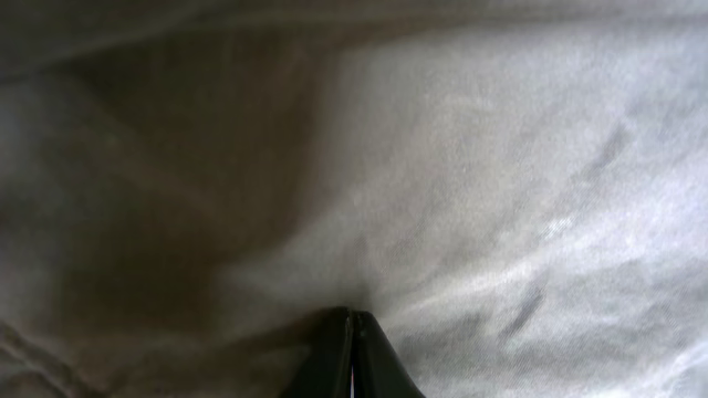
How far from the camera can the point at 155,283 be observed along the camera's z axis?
0.280 ft

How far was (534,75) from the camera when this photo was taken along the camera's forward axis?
87 mm

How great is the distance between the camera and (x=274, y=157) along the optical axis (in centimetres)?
8.2

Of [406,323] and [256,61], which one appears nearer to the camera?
[256,61]

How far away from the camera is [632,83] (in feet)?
0.301

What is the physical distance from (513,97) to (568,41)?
0.060 ft

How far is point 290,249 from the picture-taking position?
8.8 cm

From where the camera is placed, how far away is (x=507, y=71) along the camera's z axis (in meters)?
0.086

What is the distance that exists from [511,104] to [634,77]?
35 millimetres

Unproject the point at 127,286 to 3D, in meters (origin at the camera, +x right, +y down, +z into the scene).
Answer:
(-0.054, 0.021, 0.085)

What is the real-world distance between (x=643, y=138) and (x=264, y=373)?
0.392ft

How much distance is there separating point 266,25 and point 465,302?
85 mm

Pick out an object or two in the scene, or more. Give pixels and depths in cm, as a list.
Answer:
- grey cloth (499,166): 9.2 cm

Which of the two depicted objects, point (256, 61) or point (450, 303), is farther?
point (450, 303)

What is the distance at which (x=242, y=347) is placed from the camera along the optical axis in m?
0.091

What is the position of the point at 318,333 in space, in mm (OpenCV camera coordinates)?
(-10, 35, 94)

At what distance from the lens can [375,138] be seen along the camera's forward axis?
0.085 m
